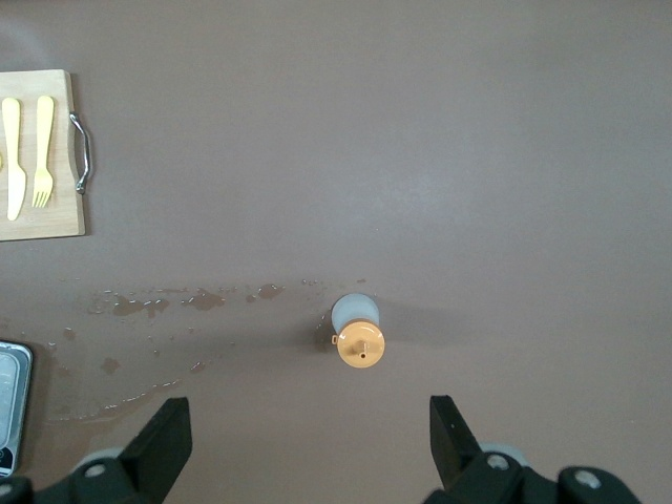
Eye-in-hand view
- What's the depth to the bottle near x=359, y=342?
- 45.1cm
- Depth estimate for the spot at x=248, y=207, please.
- 60.4cm
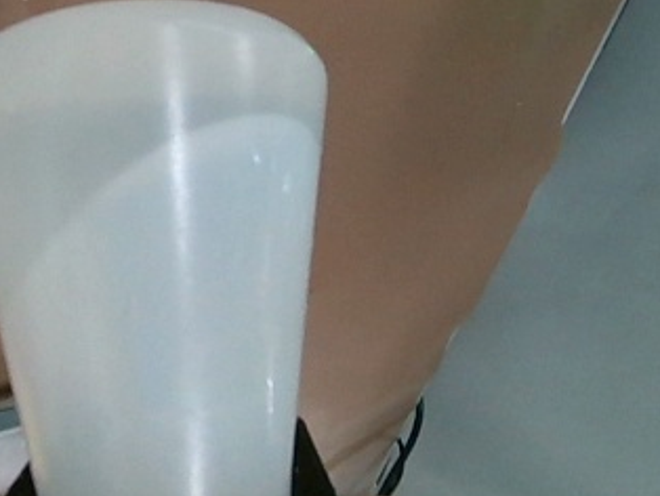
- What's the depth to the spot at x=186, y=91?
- 11.6cm
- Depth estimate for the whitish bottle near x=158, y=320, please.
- 12.1cm
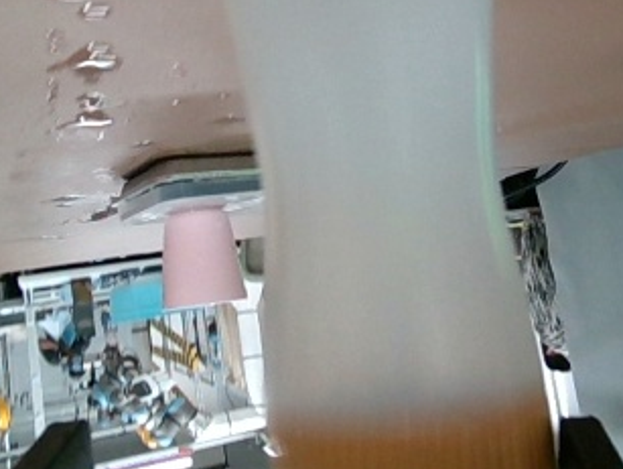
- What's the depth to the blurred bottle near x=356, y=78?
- 13.9cm
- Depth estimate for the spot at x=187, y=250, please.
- 69.8cm
